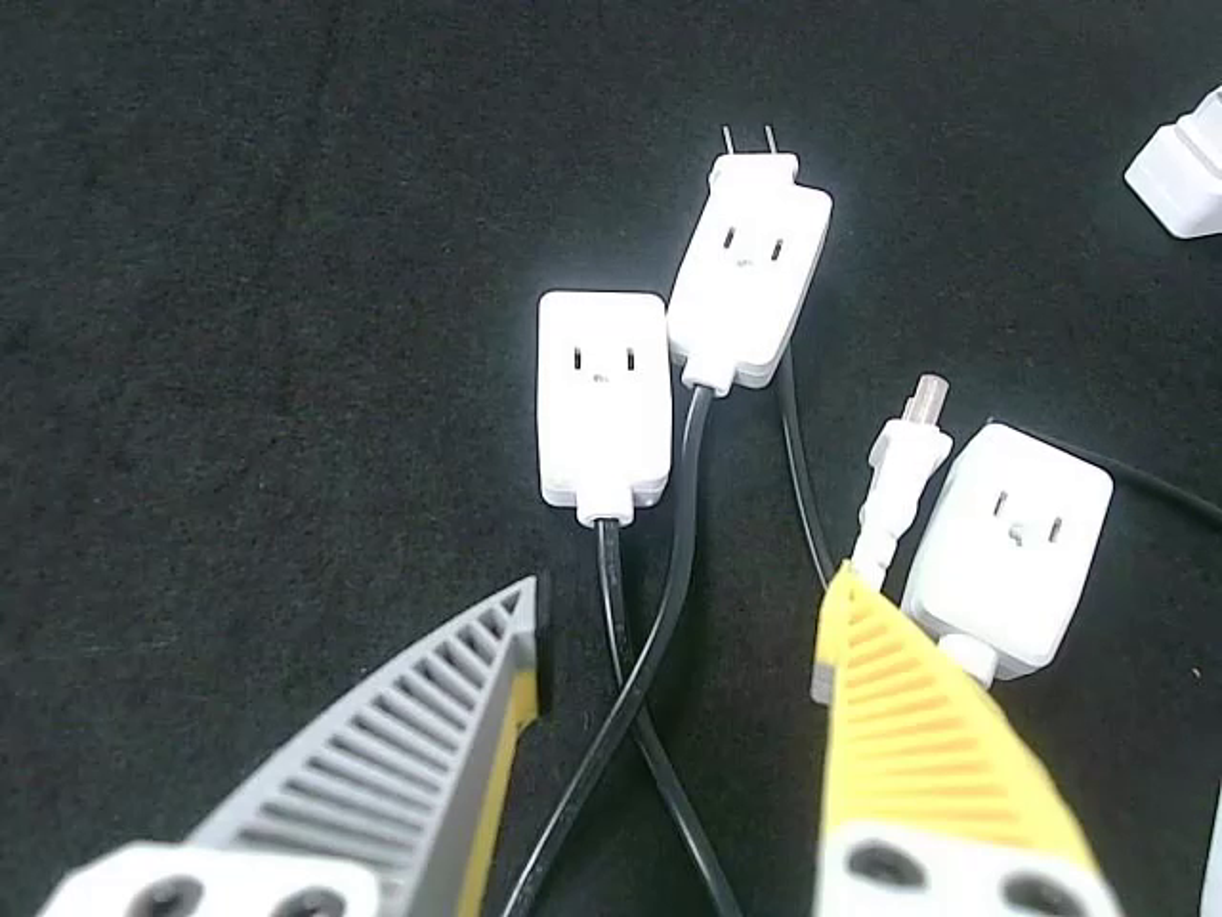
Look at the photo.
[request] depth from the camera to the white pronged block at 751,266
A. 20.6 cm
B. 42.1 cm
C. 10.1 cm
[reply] A. 20.6 cm
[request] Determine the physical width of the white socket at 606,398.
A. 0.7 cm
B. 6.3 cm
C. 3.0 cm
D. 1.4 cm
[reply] C. 3.0 cm
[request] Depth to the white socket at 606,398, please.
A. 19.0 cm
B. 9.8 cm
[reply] A. 19.0 cm
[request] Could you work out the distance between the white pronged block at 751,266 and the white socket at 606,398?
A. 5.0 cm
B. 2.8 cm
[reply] A. 5.0 cm
